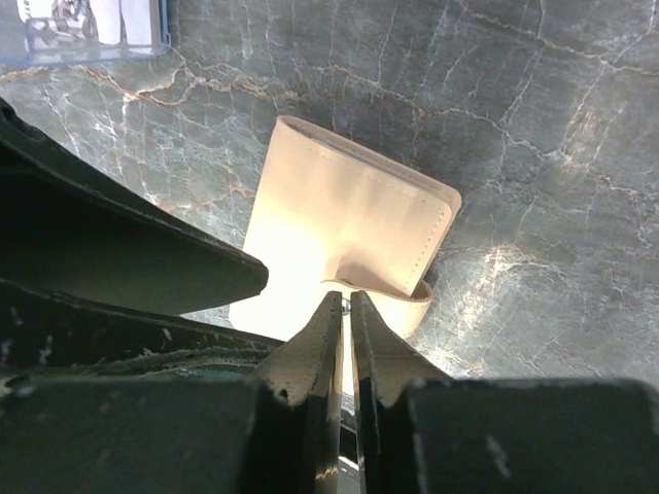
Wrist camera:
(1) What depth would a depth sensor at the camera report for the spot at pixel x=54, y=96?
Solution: 22.7 cm or so.
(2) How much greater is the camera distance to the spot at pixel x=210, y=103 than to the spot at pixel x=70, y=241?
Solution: Around 8.6 cm deeper.
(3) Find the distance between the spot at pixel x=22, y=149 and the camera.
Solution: The depth is 9.2 cm.
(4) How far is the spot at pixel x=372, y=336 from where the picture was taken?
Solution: That's 10.1 cm.
